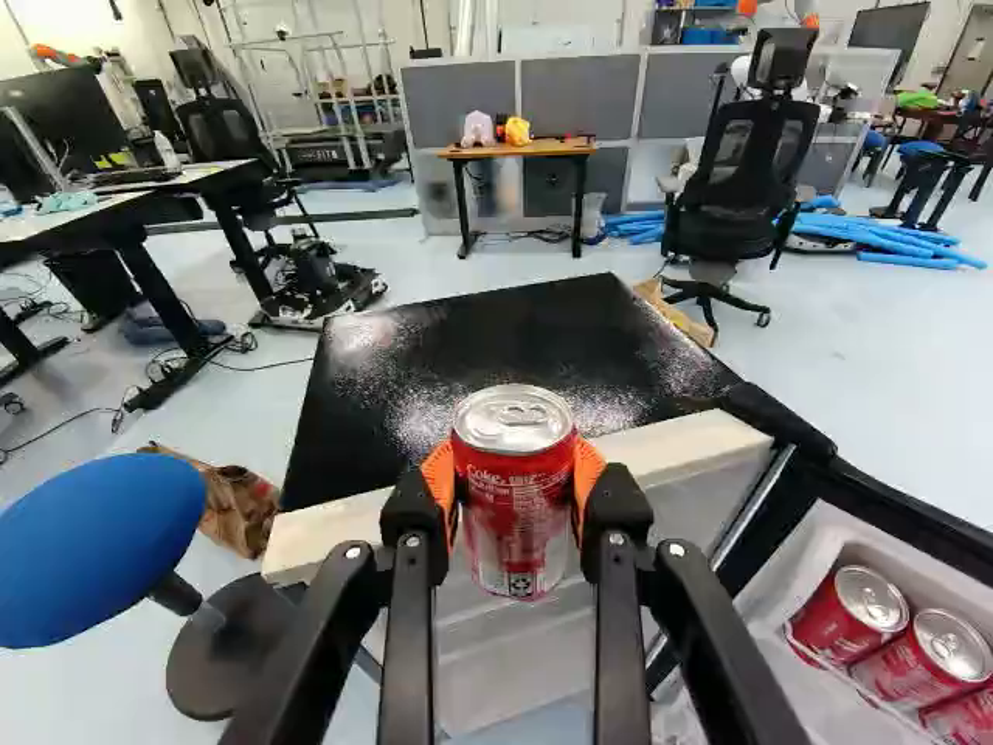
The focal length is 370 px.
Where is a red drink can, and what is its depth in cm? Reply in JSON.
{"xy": [508, 516], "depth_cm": 16.5}
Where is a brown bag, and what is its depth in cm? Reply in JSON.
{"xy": [242, 500], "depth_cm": 99.3}
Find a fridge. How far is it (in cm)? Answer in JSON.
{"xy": [826, 516], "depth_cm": 32.1}
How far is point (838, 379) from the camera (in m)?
1.620
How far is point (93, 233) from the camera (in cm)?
119.6
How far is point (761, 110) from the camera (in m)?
1.335
